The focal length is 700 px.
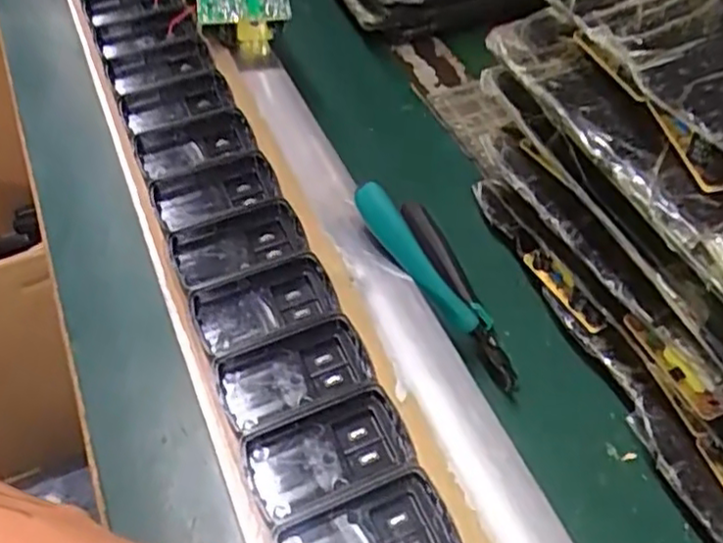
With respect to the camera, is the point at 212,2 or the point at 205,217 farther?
the point at 212,2

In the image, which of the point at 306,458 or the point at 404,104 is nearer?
the point at 306,458

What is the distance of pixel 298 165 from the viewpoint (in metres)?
0.426

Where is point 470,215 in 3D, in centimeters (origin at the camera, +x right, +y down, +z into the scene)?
(7.4, -3.8, 47.6)

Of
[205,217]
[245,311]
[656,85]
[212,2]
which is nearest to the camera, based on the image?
[656,85]

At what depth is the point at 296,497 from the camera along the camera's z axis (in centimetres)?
29.9

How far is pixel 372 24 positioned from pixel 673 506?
41.2 centimetres

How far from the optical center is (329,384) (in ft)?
1.090

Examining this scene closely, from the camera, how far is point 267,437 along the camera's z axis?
0.311 metres

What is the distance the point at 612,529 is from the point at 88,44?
45.3cm

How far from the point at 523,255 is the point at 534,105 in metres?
0.099

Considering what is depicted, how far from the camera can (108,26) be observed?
0.509 m

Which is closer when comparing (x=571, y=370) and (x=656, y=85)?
(x=656, y=85)

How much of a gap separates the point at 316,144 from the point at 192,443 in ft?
0.632

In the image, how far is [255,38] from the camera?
49.5 cm

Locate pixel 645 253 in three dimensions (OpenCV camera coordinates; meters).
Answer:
(0.125, -0.008, 0.308)

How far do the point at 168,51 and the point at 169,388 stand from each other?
0.781 ft

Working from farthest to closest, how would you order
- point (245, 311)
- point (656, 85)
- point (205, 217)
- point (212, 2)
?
point (212, 2) > point (205, 217) > point (245, 311) > point (656, 85)

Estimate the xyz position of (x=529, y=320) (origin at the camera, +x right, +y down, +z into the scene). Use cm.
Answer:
(9.8, 2.9, 40.9)

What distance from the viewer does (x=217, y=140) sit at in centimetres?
42.1

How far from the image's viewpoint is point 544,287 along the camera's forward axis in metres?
0.411

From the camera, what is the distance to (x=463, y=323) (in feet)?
1.234

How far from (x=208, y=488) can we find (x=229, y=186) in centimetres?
16.9
